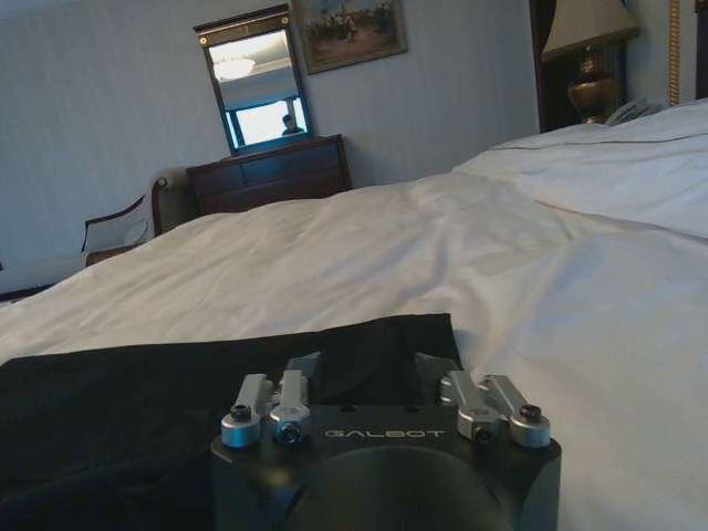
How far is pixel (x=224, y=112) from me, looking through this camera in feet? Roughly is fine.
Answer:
11 feet
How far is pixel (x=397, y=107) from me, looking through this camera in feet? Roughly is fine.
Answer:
11 feet
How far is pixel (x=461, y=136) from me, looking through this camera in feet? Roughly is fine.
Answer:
11 feet
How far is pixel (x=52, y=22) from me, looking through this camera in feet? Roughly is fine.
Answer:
11 feet
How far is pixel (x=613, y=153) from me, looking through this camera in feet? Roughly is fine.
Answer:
2 feet
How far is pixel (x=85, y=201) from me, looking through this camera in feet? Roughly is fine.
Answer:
12 feet
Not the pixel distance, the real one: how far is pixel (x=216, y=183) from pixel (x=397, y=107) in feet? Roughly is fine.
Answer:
5 feet
